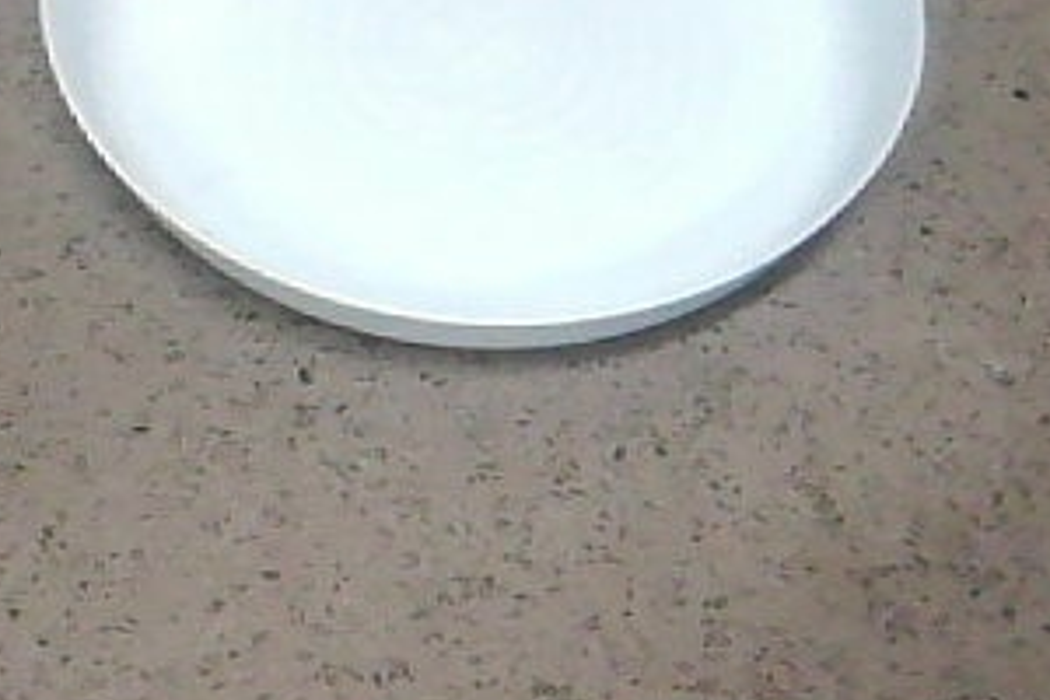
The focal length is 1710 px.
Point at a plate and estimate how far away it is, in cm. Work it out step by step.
Pixel: (498, 43)
Opposite edges: (47, 42), (922, 42)
Apparent size = 922 - 47 = 875 px
Real size ≈ 17.9 cm
Distance from the camera = focal length × real size / apparent size = 1710 × 17.9 / 875 = 35.0 cm
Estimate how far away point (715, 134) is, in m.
0.359
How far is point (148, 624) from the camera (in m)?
0.299
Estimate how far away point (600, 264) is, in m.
0.340
